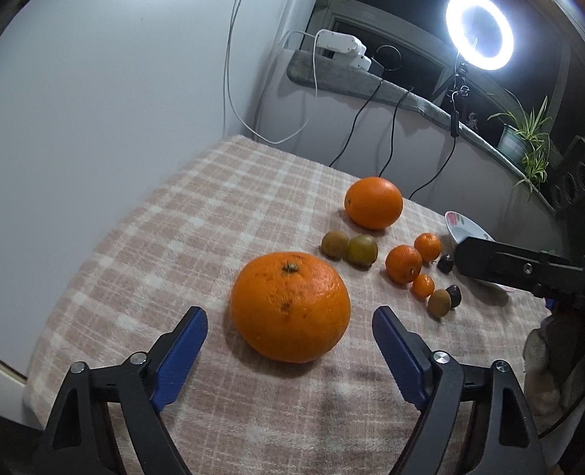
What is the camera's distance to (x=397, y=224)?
0.323 metres

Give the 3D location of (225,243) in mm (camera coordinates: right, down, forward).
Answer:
(-58, 5, 201)

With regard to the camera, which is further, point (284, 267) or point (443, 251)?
point (443, 251)

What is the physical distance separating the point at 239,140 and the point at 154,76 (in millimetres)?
233

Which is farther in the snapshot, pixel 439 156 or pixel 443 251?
pixel 439 156

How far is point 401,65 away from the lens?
95.0cm

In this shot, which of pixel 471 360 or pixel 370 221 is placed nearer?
pixel 471 360

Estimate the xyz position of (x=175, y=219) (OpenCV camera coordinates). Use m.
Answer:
(-0.111, -0.018, 0.207)

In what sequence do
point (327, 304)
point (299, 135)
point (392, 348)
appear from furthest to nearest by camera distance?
point (299, 135) → point (327, 304) → point (392, 348)

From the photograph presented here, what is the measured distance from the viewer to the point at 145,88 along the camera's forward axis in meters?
0.149

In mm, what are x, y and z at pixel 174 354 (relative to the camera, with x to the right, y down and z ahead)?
(-45, 44, 75)

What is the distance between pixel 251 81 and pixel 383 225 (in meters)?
0.377

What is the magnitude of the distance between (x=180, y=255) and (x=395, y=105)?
1.742 ft

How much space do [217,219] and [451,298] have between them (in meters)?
0.261

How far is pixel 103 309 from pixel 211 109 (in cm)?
29.4

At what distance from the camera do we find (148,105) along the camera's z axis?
0.544ft

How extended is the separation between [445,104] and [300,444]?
28.20 inches

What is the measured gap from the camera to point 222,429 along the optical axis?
9.5 centimetres

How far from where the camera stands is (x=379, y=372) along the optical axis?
14.5 cm

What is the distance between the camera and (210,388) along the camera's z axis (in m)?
0.111

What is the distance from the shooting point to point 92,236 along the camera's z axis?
148 mm

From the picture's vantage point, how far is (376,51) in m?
0.955

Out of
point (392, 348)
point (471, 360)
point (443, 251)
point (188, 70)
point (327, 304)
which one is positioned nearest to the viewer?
point (392, 348)
